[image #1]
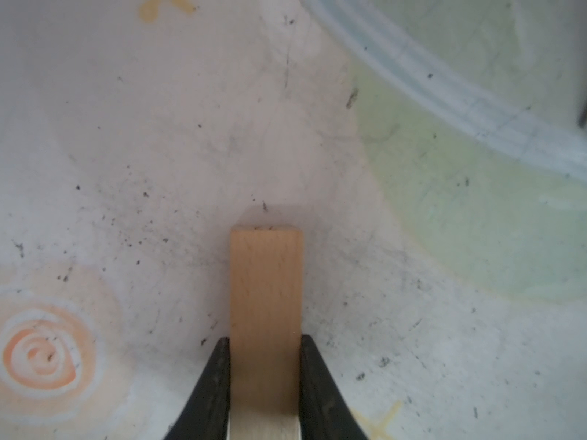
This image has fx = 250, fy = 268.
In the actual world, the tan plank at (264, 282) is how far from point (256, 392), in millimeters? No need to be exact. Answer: 35
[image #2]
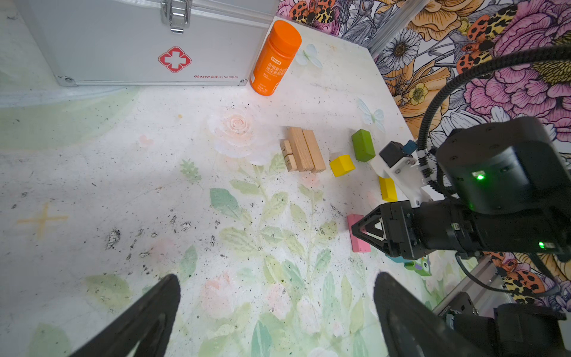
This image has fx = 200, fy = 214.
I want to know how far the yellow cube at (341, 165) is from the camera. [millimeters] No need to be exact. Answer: 380
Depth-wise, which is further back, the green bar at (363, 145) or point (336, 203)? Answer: green bar at (363, 145)
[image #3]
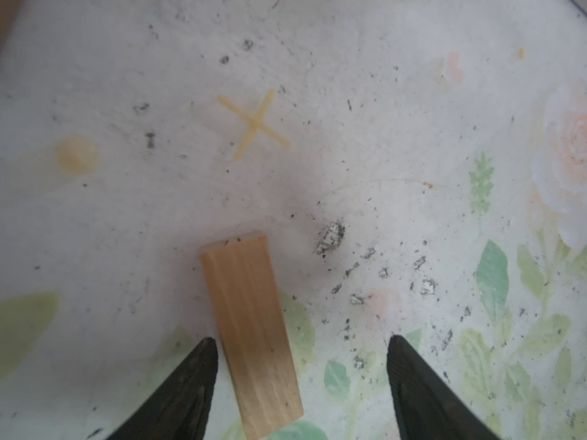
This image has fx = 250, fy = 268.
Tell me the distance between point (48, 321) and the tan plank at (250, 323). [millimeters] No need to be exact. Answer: 68
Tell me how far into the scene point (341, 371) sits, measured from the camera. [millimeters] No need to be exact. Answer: 129
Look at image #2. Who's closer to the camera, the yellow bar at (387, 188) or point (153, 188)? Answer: point (153, 188)
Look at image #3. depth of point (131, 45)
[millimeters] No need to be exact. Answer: 89
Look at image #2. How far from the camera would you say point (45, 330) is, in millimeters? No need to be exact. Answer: 168
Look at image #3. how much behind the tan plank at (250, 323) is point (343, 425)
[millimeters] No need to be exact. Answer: 35
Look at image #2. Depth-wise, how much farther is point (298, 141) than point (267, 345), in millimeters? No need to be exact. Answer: 111
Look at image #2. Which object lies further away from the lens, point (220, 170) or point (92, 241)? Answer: point (220, 170)
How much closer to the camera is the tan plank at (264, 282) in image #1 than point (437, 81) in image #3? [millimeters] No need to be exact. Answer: 47
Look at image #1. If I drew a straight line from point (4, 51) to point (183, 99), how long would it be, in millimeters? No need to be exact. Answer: 62
